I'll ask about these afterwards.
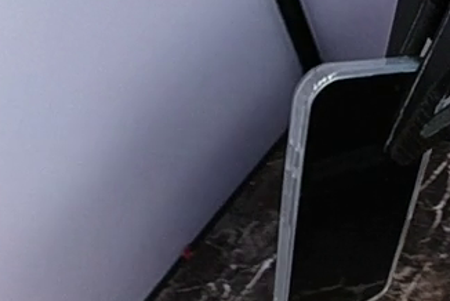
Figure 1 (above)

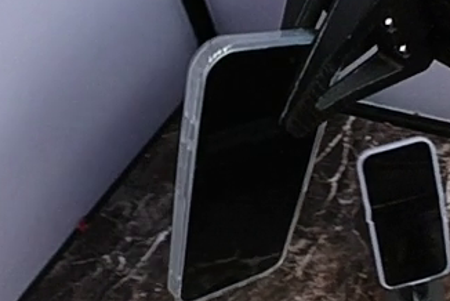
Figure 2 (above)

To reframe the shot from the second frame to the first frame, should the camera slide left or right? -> Left.
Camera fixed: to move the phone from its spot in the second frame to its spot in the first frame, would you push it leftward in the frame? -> No.
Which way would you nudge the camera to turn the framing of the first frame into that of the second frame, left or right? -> Right.
